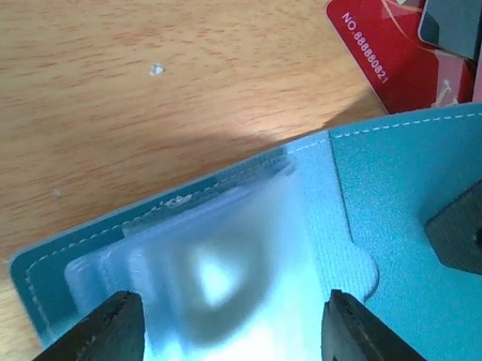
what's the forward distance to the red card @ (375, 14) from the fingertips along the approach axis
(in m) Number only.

0.071

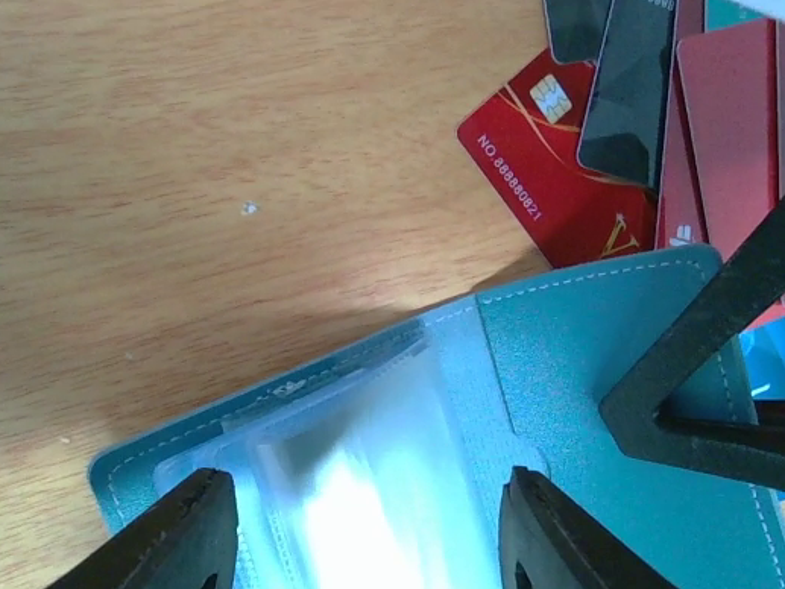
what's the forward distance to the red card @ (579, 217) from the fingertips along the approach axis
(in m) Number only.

0.084

